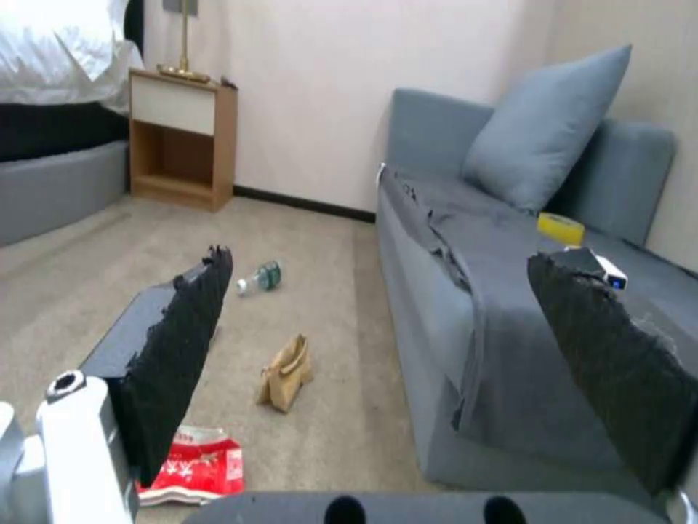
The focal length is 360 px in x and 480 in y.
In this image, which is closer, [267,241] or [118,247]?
[118,247]

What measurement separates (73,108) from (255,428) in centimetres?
124.9

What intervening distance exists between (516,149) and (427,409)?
0.950 m

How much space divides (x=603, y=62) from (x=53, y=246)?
5.990 feet

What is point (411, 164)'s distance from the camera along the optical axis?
5.956 feet

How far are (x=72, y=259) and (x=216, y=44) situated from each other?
3.753 feet

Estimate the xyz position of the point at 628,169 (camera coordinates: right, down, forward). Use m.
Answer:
(0.862, -0.220, 1.091)

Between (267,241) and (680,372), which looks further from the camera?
(267,241)

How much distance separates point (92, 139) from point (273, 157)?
82.6cm

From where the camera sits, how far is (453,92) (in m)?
1.895

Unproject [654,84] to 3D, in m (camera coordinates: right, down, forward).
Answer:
(1.019, -0.453, 1.183)

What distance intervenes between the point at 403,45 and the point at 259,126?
32.81 inches

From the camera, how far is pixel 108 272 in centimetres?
107.7

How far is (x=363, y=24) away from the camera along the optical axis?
1.820 meters

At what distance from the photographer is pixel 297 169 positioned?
1.993 m

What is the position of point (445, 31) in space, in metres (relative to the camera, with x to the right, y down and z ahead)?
(0.492, -0.900, 1.823)

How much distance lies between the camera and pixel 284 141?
6.423 feet

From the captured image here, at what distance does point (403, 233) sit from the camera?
999 mm

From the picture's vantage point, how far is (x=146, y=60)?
1.845 meters

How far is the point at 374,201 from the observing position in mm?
2036

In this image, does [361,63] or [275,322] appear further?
[361,63]

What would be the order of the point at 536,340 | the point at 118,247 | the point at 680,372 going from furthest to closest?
the point at 118,247
the point at 536,340
the point at 680,372

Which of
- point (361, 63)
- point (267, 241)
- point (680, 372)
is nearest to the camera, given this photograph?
point (680, 372)
